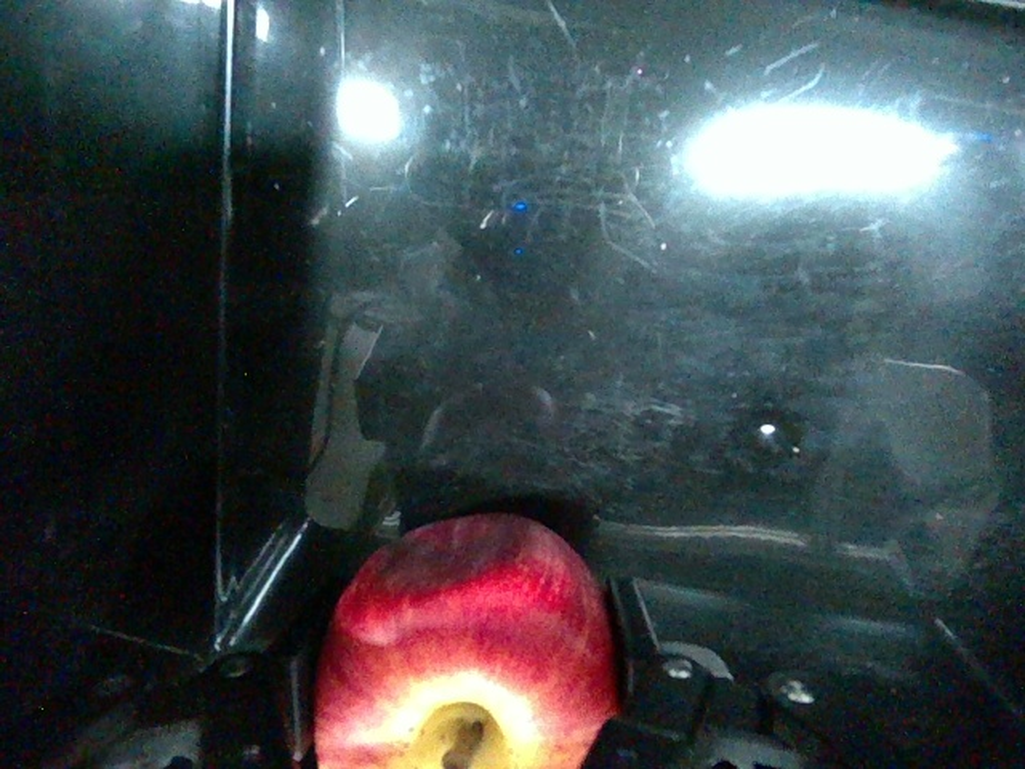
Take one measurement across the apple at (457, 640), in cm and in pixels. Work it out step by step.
Physical size ≈ 5.9 cm
Edge pixels: (325, 640), (612, 640)
Apparent size = 612 - 325 = 287 px
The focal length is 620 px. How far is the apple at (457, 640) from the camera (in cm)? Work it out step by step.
Depth = focal length · physical size / apparent size = 620 · 5.9 / 287 = 12.7 cm
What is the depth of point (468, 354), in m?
0.165
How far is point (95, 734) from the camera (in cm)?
9.4
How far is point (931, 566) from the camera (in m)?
0.179
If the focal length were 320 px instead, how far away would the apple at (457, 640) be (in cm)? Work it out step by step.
Depth = focal length · physical size / apparent size = 320 · 5.9 / 287 = 6.6 cm
